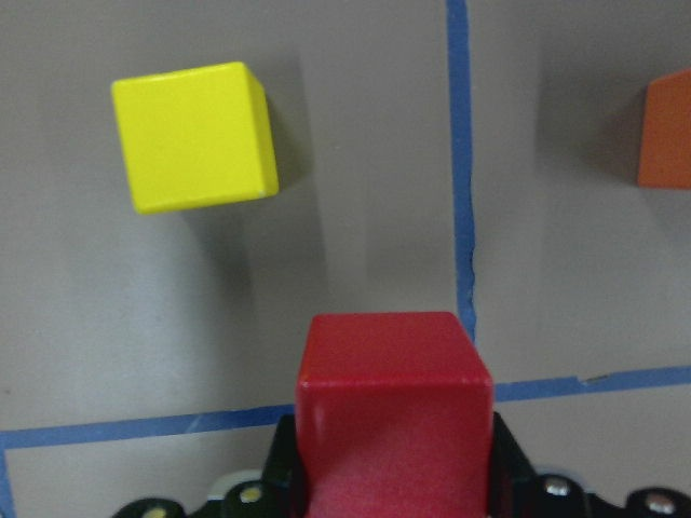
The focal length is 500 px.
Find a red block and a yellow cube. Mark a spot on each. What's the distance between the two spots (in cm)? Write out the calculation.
Red block: pixel (394, 394), depth: about 13.0 cm
Yellow cube: pixel (195, 135), depth: about 18.3 cm
Gap across the image: about 10.5 cm
Depth gap = 18.3 - 13.0 = 5.3 cm
Straight-line distance = sqrt(gap across the image^2 + depth gap^2) = sqrt(10.5^2 + 5.3^2) = 11.8 cm
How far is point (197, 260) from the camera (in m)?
0.239
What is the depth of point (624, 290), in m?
0.245
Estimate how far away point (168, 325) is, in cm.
24.3
